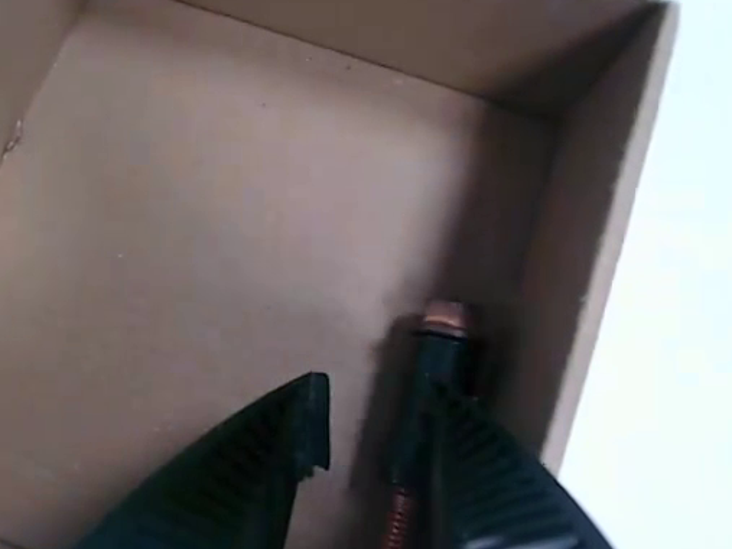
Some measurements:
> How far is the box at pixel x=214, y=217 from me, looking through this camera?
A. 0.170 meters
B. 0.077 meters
A. 0.170 meters
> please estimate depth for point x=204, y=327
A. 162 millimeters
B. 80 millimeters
A. 162 millimeters
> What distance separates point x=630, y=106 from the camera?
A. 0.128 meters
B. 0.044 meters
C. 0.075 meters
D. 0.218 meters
A. 0.128 meters
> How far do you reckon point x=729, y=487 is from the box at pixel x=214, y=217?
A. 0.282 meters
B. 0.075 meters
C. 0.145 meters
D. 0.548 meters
C. 0.145 meters
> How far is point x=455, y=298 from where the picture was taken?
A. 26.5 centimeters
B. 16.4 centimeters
B. 16.4 centimeters
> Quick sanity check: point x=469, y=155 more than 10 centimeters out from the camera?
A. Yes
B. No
A. Yes
